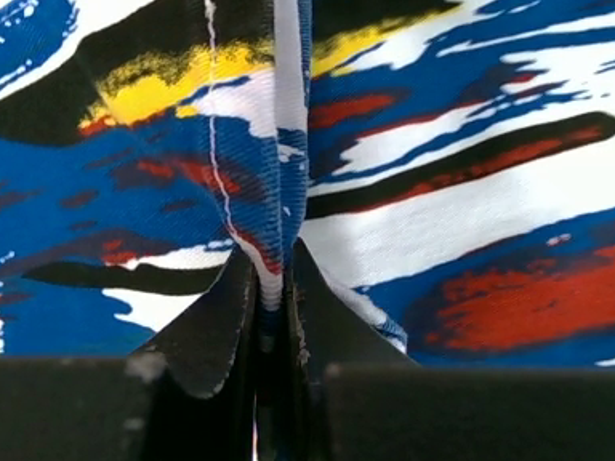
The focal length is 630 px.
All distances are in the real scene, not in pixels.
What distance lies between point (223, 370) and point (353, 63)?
0.496 feet

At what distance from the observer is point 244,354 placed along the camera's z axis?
0.100 m

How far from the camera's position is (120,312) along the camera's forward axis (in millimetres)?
231

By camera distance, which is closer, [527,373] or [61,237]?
[527,373]

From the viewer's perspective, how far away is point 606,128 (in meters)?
0.203

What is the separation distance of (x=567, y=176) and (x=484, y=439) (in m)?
0.193

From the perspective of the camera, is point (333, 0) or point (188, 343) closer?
point (188, 343)

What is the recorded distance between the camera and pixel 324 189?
0.225 m

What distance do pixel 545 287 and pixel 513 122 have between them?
0.184 ft

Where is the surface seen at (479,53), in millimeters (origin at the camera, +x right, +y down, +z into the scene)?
(56, -58, 203)

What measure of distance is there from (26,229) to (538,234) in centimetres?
18.3

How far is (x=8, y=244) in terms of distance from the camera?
0.765 ft

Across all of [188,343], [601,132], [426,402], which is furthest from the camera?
[601,132]

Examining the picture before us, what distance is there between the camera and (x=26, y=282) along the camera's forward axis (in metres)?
0.236

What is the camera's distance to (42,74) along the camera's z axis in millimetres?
207

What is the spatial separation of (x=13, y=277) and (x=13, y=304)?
11 mm

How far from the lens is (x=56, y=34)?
0.201 meters

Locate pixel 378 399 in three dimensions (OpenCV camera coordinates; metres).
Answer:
(0.004, 0.010, 0.038)

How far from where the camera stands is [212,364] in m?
0.082

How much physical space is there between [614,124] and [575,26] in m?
0.034

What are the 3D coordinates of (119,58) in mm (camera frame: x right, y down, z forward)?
(-59, -54, 190)

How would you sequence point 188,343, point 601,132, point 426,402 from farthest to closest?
point 601,132, point 188,343, point 426,402
